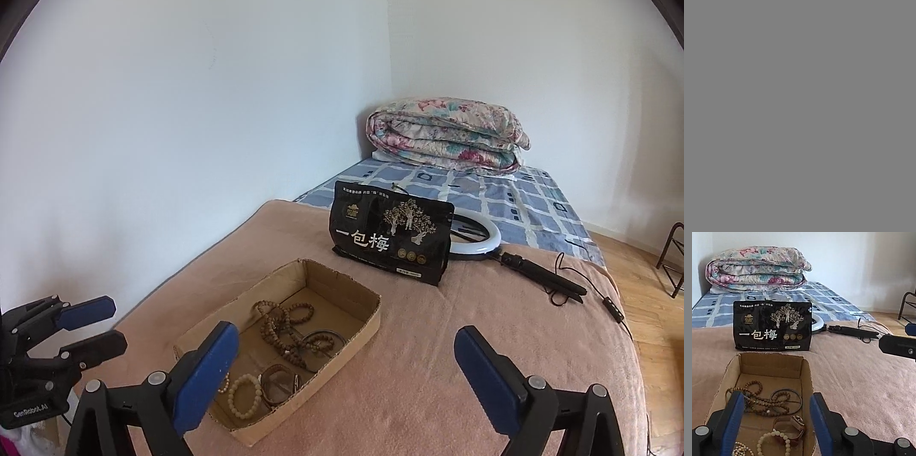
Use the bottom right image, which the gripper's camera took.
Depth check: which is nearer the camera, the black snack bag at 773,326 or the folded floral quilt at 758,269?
Looks like the black snack bag.
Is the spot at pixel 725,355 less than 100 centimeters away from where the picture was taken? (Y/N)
Y
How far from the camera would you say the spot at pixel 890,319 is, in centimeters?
Depth: 204.6 centimeters.
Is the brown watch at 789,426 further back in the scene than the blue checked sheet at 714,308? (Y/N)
N
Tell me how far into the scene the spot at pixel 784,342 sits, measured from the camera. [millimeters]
The spot at pixel 784,342 sits about 549 millimeters away.
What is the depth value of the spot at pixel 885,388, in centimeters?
It's 45.4 centimeters away.
